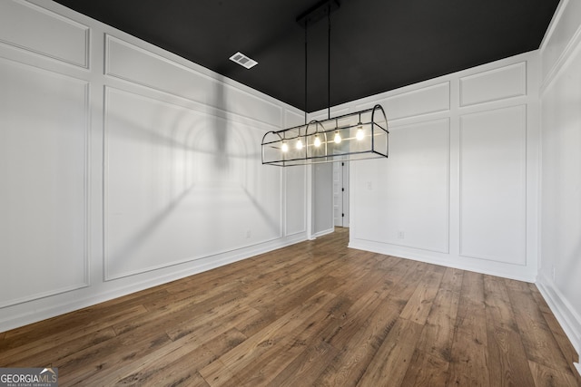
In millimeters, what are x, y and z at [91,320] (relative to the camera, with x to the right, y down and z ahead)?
(-1792, 1143, 1975)

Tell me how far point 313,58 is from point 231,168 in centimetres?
196

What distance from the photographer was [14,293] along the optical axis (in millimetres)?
1856

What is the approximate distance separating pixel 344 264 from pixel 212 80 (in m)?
3.42

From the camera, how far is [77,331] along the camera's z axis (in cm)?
182

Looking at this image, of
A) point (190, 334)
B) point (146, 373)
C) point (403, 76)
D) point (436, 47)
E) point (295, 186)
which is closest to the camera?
point (146, 373)

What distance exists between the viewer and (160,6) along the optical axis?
6.88 feet

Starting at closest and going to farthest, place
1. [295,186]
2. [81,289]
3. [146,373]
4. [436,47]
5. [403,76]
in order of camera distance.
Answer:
[146,373] < [81,289] < [436,47] < [403,76] < [295,186]

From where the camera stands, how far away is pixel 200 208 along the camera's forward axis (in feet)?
10.2

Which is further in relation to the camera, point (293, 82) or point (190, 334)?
point (293, 82)

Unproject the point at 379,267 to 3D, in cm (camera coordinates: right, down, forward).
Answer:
(133, 111, 328)

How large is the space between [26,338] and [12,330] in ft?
0.81

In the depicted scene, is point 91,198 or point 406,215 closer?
point 91,198

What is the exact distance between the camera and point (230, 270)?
10.4 feet

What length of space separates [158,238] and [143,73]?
1966 millimetres

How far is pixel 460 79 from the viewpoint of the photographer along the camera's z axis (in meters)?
3.25

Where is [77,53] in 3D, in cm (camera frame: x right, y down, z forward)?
(-208, -137, 214)

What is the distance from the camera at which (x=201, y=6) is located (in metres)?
2.10

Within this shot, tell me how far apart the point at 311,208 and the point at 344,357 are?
3.62 metres

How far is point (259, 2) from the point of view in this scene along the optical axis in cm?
204

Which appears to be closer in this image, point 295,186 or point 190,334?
point 190,334

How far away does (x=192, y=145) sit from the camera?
9.84 ft

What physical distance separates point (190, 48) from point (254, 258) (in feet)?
10.2
